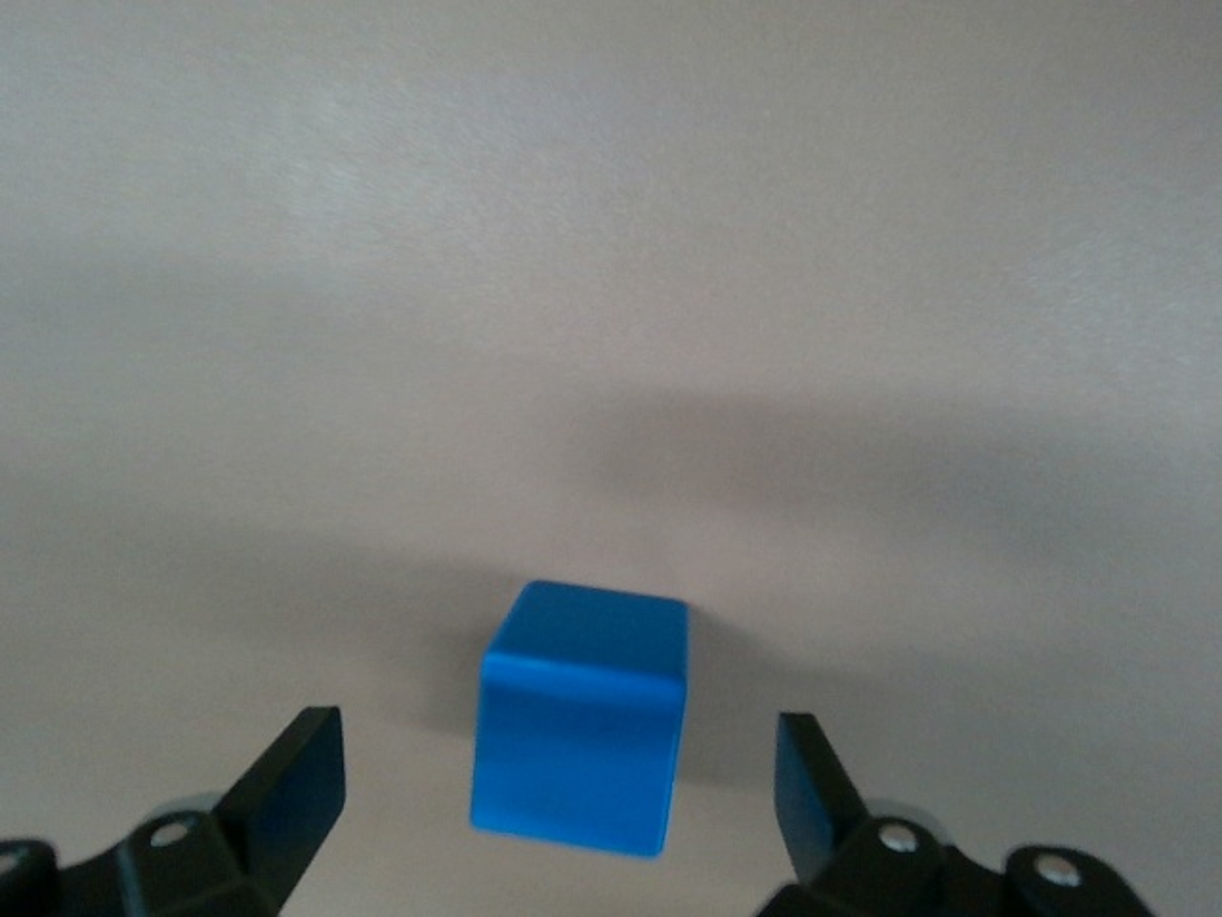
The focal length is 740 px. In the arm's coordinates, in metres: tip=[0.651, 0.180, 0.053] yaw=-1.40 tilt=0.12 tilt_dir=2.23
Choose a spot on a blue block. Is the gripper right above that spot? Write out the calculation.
Blue block: at (583, 677)
Spot straight below the gripper: (569, 721)
Gap right in the picture: about 0.003 m
Gap up in the picture: about 0.011 m
Picture right, in the arm's axes = (cos(yaw), sin(yaw)) = (cos(-1.40), sin(-1.40)) = (0.170, -0.985)
Picture up, in the arm's axes = (-sin(yaw), cos(yaw)) = (0.985, 0.170)
Move = gap right * picture right + gap up * picture up = 0.003 * (0.170, -0.985) + 0.011 * (0.985, 0.170) = (0.011, -0.001) m
Target = tip + move = (0.651, 0.180) + (0.011, -0.001) = (0.662, 0.179) m
Length of the move = sqrt(0.011^2 + (-0.001)^2) = 0.011 m
Lined up (within 0.02 m)? 0.011 < 0.02, so yes
